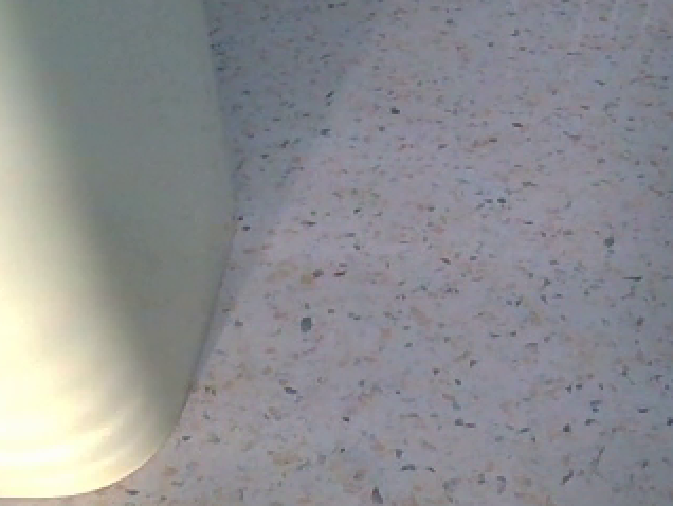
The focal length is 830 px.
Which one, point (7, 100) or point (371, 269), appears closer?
point (7, 100)

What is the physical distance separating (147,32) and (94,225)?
0.145 ft

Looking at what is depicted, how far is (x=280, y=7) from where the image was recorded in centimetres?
36.6

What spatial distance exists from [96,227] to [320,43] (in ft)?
0.651

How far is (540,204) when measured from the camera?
26.1 centimetres

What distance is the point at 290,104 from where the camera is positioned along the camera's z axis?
0.311 meters

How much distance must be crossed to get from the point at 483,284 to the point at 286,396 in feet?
0.216

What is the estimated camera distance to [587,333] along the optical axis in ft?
0.722

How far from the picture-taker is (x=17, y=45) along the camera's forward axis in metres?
0.134

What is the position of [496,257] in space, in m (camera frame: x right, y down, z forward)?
(0.048, 0.001, 0.244)

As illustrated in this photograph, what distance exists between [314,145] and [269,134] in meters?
0.018

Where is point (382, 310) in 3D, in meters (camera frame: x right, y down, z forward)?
(0.013, 0.016, 0.233)

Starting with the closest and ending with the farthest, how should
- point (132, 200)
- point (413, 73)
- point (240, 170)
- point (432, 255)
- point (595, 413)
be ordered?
point (132, 200) < point (595, 413) < point (432, 255) < point (240, 170) < point (413, 73)

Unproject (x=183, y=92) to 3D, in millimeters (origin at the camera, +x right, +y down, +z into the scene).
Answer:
(-36, -38, 203)

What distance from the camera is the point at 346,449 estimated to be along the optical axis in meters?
0.200

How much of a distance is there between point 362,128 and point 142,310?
0.440 feet

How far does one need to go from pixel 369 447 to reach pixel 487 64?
7.10 inches

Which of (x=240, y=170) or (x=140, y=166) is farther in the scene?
(x=240, y=170)

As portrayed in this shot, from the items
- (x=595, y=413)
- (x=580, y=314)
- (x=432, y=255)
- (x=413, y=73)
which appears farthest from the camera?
(x=413, y=73)

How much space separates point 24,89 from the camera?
0.137 m

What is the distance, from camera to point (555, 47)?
330 millimetres

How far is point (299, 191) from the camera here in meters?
0.273

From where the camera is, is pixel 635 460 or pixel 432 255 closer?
pixel 635 460
